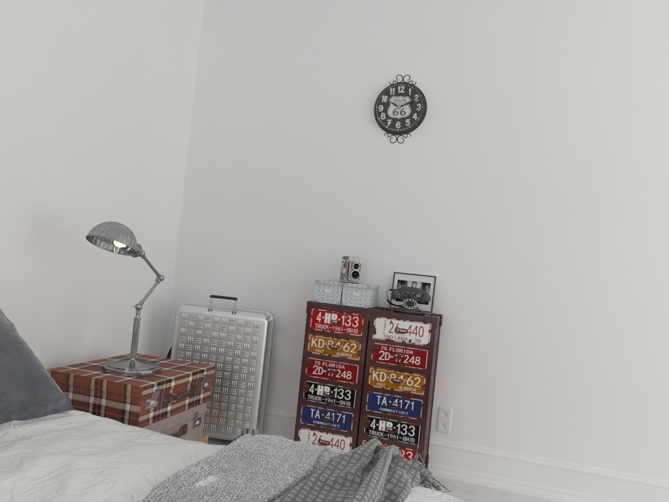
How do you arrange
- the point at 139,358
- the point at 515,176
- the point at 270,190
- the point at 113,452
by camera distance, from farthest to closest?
1. the point at 270,190
2. the point at 515,176
3. the point at 139,358
4. the point at 113,452

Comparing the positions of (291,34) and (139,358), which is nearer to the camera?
(139,358)

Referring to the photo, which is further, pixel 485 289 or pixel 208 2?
pixel 208 2

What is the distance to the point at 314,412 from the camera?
3321mm

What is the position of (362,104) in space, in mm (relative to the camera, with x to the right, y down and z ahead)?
(174, -919, 3629)

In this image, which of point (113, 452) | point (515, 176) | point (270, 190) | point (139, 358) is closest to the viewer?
point (113, 452)

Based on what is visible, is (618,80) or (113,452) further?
(618,80)

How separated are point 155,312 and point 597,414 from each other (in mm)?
2718

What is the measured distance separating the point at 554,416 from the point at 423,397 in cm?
75

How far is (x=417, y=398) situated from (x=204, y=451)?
162 centimetres

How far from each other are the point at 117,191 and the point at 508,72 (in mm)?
2365

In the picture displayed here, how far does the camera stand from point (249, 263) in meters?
3.79

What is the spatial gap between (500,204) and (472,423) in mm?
1280

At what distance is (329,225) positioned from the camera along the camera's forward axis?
3650 millimetres

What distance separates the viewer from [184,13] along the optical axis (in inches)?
149

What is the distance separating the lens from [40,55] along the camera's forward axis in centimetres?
270

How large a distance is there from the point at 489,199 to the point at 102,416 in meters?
2.34

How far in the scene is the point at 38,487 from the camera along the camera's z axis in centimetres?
141

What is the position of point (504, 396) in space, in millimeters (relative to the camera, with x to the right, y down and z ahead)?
(966, 828, 3300)

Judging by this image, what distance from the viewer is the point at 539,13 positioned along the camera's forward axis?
11.0 ft

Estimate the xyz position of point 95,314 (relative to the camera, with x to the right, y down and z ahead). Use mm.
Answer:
(-1330, 355, 3227)

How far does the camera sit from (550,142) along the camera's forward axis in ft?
10.8

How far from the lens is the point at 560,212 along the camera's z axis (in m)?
3.27
